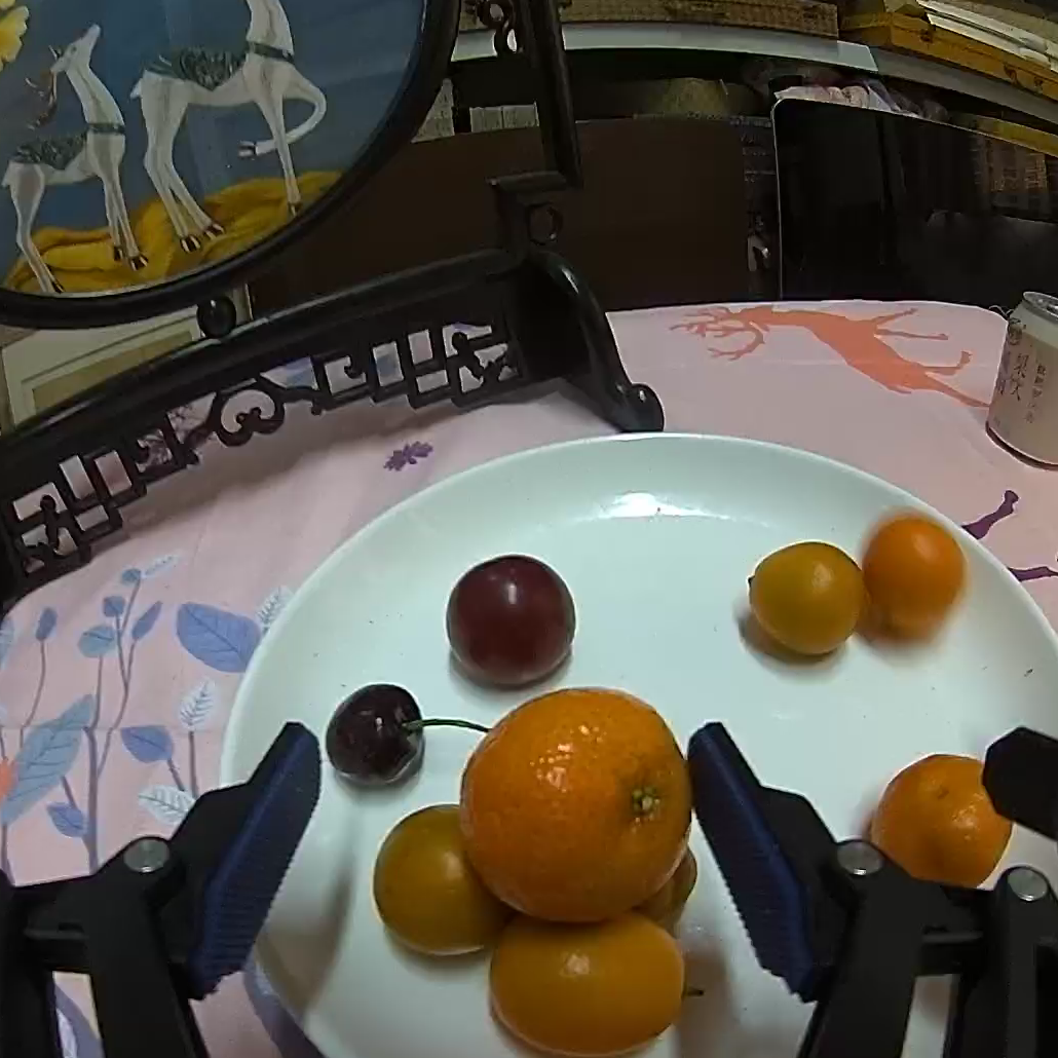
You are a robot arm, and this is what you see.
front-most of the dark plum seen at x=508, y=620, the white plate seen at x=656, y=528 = dark plum
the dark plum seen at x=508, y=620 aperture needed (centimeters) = 3.9
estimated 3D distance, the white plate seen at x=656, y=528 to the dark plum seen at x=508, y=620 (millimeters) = 89
